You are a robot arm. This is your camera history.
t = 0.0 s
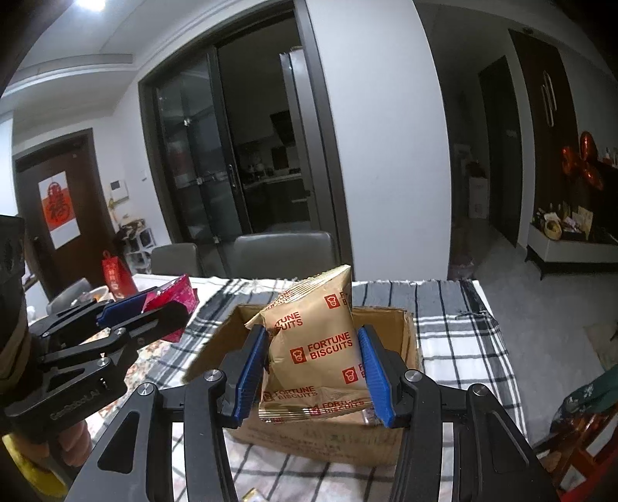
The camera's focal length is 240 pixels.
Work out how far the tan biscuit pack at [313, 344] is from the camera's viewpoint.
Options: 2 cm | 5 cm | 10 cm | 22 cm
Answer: 10 cm
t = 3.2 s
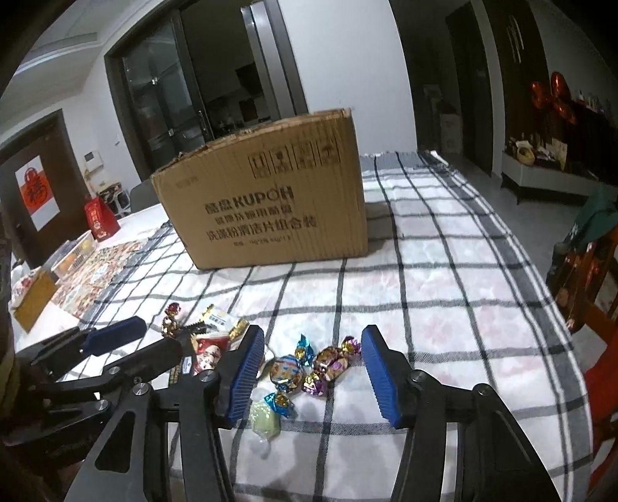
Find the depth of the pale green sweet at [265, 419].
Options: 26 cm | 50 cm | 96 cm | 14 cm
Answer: 14 cm
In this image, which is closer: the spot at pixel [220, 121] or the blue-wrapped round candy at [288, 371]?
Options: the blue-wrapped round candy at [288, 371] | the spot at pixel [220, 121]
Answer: the blue-wrapped round candy at [288, 371]
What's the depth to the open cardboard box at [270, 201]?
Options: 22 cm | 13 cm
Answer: 22 cm
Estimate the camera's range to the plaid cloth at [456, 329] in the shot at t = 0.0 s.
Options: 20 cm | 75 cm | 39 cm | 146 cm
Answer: 39 cm
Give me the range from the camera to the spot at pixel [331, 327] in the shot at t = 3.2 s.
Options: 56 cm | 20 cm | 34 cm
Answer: 20 cm
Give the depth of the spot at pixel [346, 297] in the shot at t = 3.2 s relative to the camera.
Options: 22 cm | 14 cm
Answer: 22 cm
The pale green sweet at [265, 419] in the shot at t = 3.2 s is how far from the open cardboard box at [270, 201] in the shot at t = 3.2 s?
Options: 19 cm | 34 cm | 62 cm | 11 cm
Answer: 19 cm
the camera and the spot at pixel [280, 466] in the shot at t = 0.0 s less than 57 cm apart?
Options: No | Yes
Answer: Yes
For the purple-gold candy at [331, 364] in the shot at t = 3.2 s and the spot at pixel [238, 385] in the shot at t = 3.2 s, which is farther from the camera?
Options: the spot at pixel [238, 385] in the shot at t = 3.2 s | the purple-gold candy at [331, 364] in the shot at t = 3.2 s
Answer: the purple-gold candy at [331, 364] in the shot at t = 3.2 s
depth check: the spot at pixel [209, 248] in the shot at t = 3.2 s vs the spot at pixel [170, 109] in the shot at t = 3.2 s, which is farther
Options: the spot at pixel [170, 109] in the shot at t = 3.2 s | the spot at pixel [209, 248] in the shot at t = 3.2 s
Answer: the spot at pixel [170, 109] in the shot at t = 3.2 s
